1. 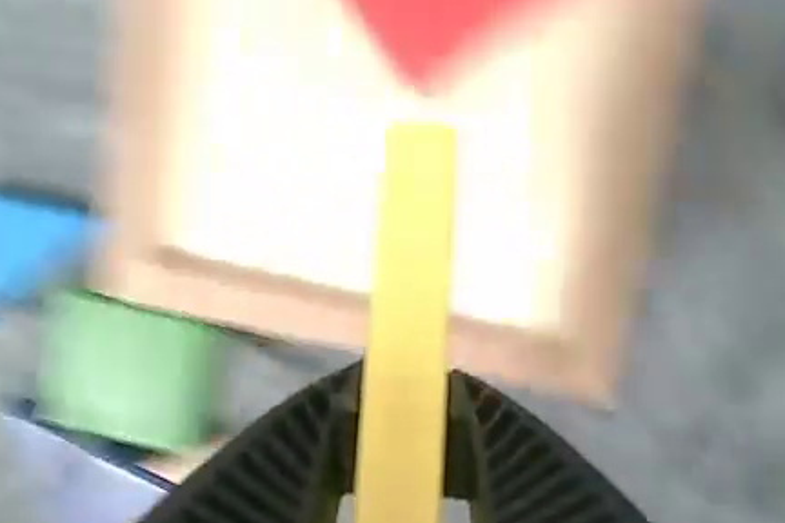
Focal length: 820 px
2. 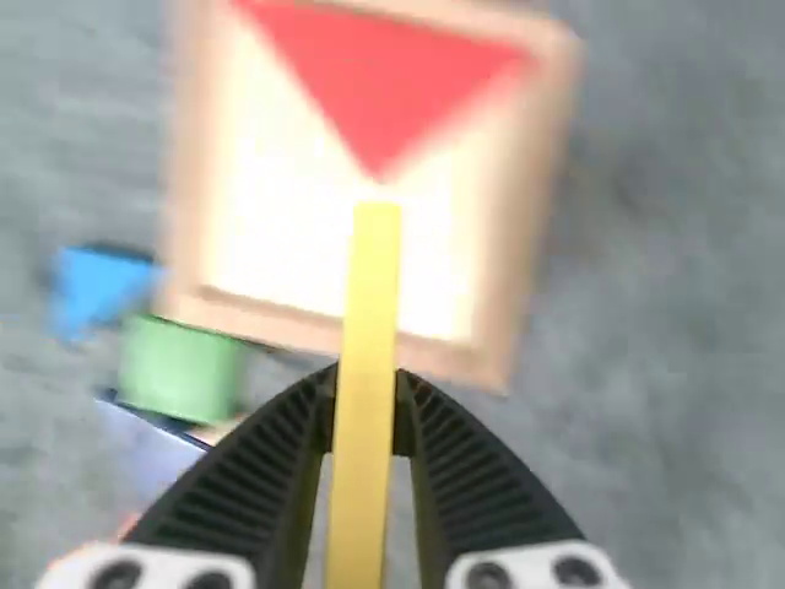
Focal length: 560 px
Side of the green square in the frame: left.
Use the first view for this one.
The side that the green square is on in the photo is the left.
